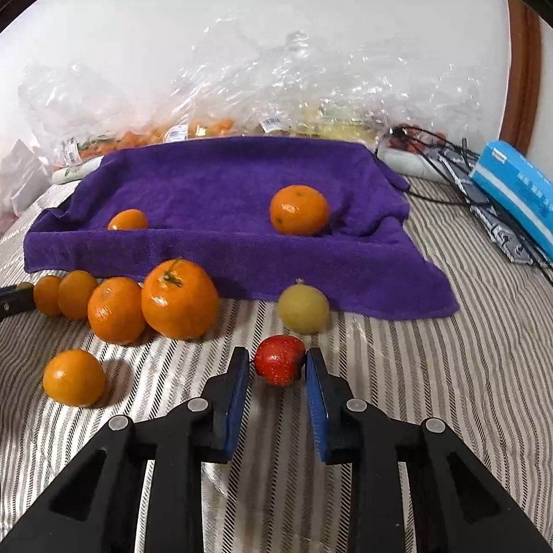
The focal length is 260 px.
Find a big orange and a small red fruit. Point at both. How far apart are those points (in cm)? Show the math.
Big orange: at (179, 299), depth ≈ 12.0 cm
Small red fruit: at (279, 360), depth ≈ 11.0 cm
Offset in the image plane ≈ 5.4 cm
Depth offset = 12.0 − 11.0 = 1.0 cm
Total distance = √(offset in the image plane² + depth offset²) = √(5.4² + 1.0²) = 5.5 cm
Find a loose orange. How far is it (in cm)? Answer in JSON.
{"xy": [74, 377], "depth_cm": 9.8}
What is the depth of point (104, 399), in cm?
11.5
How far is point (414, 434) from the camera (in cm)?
6.2
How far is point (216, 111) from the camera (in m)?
0.349
